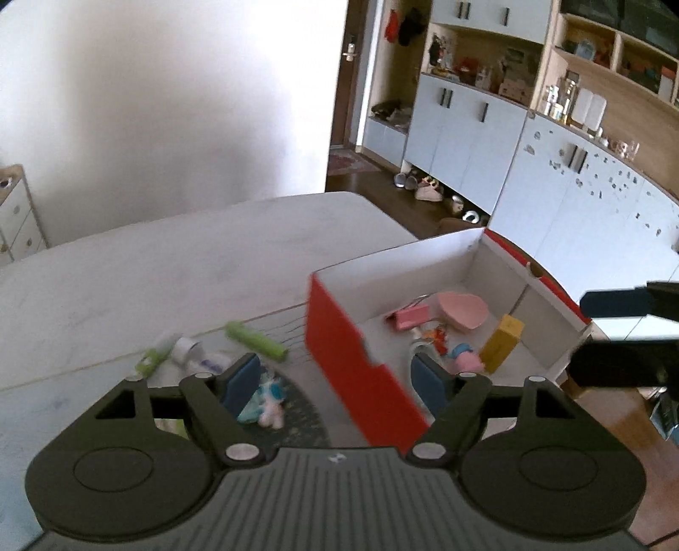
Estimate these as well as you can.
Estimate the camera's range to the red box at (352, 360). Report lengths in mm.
269 millimetres
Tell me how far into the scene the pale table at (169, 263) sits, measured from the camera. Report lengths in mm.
433 millimetres
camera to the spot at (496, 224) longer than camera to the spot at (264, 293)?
Yes
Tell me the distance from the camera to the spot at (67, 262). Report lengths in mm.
397 millimetres
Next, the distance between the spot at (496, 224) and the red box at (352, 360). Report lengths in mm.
1994 millimetres
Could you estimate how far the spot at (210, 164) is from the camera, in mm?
1081 millimetres
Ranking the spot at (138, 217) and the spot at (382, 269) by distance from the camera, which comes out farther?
The spot at (138, 217)
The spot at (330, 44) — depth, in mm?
974 millimetres
